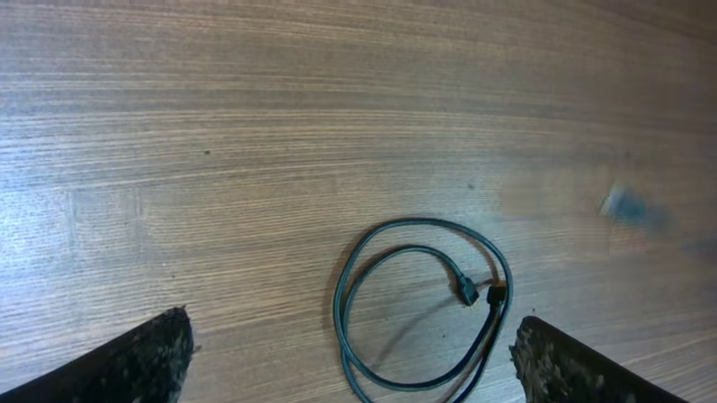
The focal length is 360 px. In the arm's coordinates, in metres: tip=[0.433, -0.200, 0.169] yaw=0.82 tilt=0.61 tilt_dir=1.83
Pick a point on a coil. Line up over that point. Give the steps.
Coil: at (431, 222)
Where the gripper would land: (271, 259)
Offset right in the image ≈ 0.133 m
Offset up in the image ≈ 0.028 m
Image right, in the arm's axes = (cos(yaw), sin(yaw)) = (cos(0.82), sin(0.82)) = (0.682, 0.731)
Image up, in the arm's axes = (-sin(yaw), cos(yaw)) = (-0.731, 0.682)
Move = offset right · image right + offset up · image up = 0.133 · (0.682, 0.731) + 0.028 · (-0.731, 0.682) = (0.070, 0.116) m
New position = tip + move = (0.433, -0.200) + (0.070, 0.116) = (0.503, -0.084) m
Length of the move = √(0.070² + 0.116²) = 0.135 m
Already lined up (within 0.02 m)? 0.135 ≥ 0.02, so no
